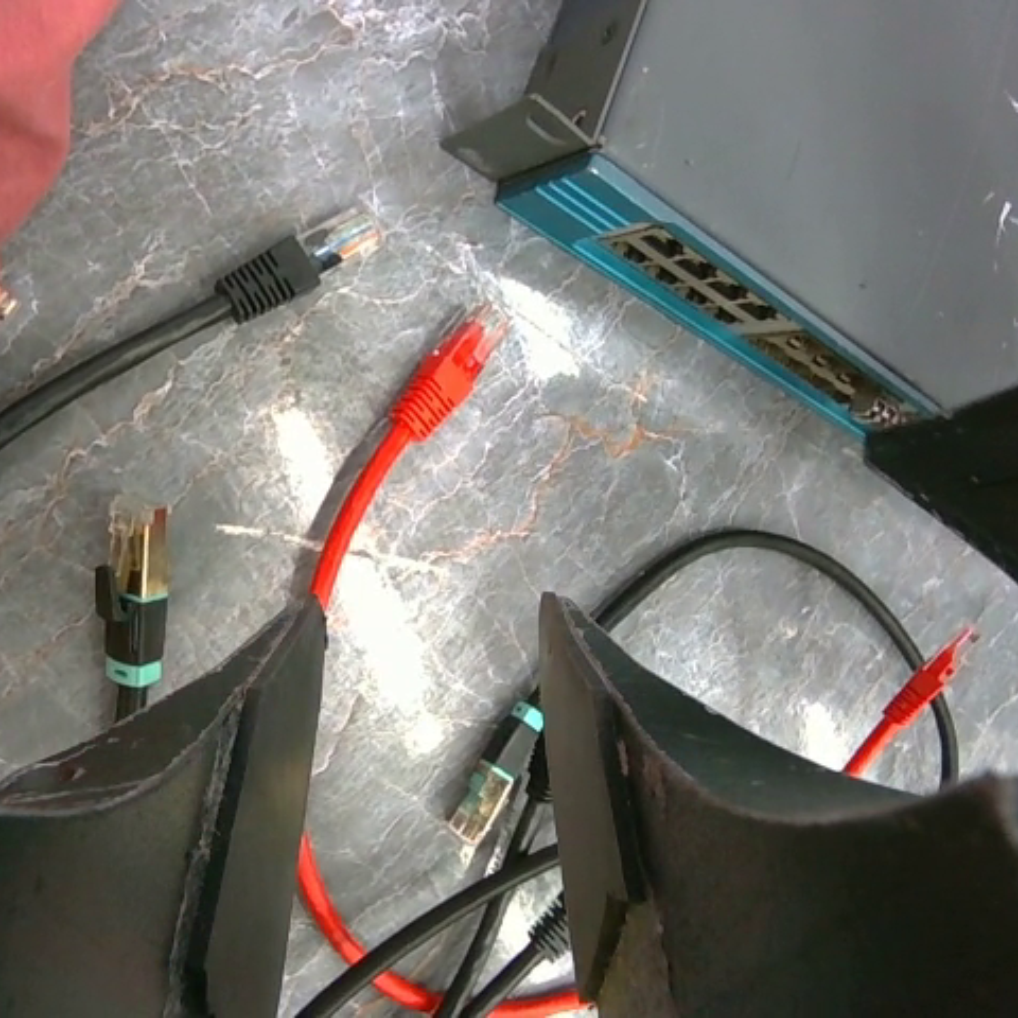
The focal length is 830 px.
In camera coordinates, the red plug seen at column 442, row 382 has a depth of 9 in.
